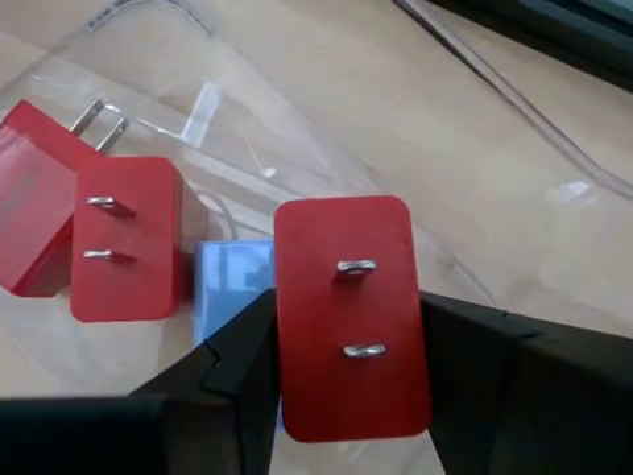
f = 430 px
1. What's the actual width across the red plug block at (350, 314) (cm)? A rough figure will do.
That'd be about 3 centimetres.
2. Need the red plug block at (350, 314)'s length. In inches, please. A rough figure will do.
Around 2 inches, longest side.
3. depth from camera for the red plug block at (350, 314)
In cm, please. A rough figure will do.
I'd say 8 centimetres.
